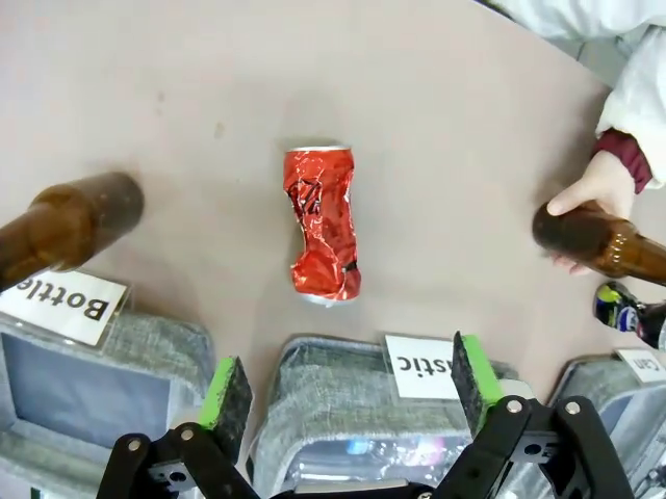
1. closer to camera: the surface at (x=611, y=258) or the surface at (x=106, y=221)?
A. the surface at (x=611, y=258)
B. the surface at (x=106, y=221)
B.
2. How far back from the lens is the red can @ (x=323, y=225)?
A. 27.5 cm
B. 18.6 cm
A.
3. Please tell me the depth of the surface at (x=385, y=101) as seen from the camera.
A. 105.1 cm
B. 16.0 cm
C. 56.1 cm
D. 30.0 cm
D.
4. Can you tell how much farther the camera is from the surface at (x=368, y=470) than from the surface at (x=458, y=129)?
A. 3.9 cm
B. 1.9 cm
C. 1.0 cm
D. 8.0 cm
D.
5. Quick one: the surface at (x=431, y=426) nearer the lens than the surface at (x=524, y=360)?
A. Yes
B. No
A.
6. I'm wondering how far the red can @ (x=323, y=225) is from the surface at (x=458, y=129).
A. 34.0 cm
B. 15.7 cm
B.
